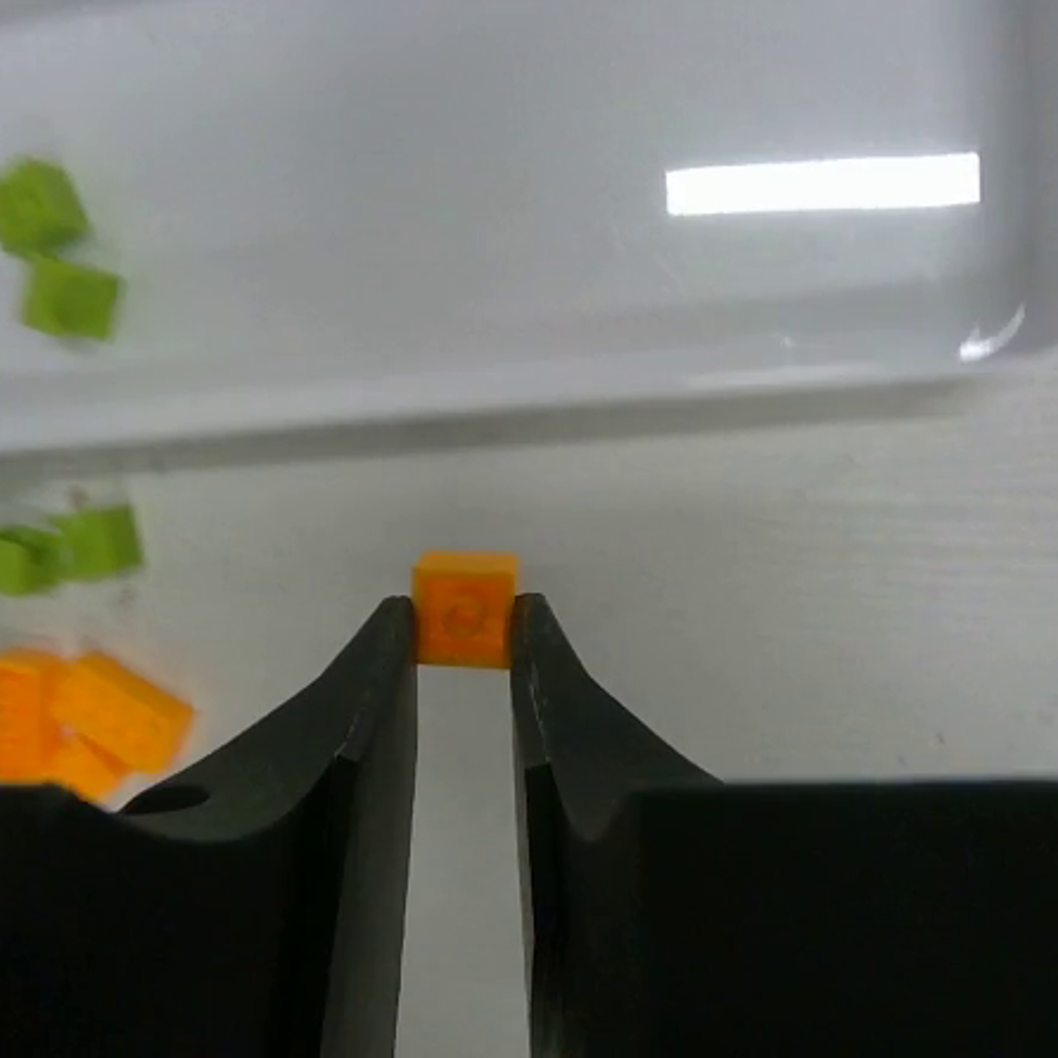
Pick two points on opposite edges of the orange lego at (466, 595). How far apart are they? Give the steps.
Physical span ≈ 1.7 cm
Endpoints: (466, 553), (466, 665)
Apparent span = 665 − 553 = 112 px
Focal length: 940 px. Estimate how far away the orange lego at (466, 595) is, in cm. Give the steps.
Distance = focal length × physical span / apparent span = 940 × 1.7 / 112 = 14.3 cm
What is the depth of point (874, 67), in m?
0.176
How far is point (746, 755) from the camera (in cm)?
19.9
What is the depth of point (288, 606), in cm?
21.9
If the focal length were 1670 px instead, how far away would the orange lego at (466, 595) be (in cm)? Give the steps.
Distance = focal length × physical span / apparent span = 1670 × 1.7 / 112 = 25.3 cm
